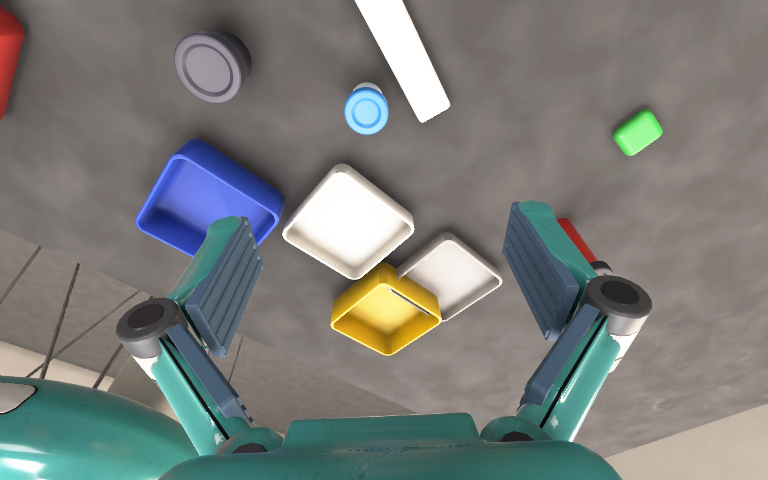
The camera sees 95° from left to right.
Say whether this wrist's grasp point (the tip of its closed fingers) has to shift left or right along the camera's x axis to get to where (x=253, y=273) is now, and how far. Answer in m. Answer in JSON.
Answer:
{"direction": "left", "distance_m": 0.048}

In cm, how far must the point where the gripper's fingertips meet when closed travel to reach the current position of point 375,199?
16.3

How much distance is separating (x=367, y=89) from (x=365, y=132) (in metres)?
0.028

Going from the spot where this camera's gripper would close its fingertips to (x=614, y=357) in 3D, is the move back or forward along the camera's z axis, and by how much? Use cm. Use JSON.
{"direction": "back", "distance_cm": 4.9}

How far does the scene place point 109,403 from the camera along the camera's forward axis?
1.431 ft

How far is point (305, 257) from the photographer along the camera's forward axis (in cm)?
36.4

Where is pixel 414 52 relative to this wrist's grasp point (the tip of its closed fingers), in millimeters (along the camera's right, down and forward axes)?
(22, -125, 103)

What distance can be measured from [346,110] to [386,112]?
0.089ft

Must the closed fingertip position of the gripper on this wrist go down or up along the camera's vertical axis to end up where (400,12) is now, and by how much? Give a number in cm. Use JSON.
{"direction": "up", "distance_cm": 14.3}

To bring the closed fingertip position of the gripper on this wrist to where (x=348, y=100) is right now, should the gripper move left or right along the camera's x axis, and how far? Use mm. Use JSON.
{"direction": "left", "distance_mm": 23}

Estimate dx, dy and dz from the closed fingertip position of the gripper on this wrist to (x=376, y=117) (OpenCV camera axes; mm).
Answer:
(-4, -83, 107)

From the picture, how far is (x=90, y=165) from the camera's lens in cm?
29.6

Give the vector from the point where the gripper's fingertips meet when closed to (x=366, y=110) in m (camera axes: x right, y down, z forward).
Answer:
(-0.011, -0.086, 0.104)

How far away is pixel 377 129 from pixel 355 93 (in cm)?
2.8

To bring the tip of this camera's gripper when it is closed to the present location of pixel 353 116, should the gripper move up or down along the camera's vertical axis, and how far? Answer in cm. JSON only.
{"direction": "up", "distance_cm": 8.3}

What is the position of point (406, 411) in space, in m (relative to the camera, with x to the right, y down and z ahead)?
(0.142, 1.081, 2.212)

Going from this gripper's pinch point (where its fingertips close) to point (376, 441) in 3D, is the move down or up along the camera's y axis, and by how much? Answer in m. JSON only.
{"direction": "down", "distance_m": 0.035}

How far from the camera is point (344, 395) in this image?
2.078 metres

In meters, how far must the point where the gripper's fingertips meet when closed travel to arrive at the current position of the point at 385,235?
0.206

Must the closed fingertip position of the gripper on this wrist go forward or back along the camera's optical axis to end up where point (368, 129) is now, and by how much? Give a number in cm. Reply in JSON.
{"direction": "forward", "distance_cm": 11.1}
